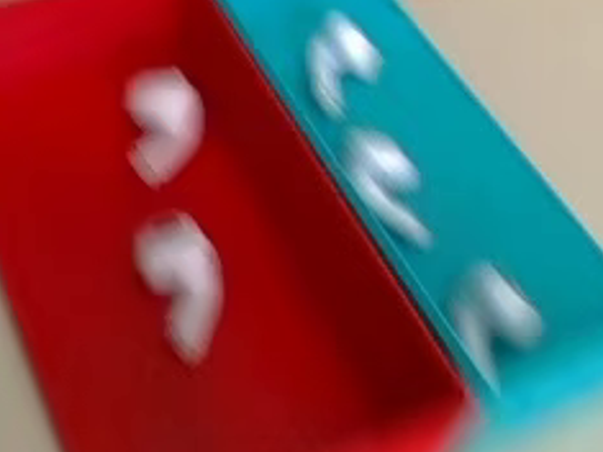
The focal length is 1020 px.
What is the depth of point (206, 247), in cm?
25.1
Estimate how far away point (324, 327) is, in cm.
24.4
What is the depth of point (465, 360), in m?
0.211
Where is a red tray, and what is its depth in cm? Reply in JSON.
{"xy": [324, 399], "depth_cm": 23.1}
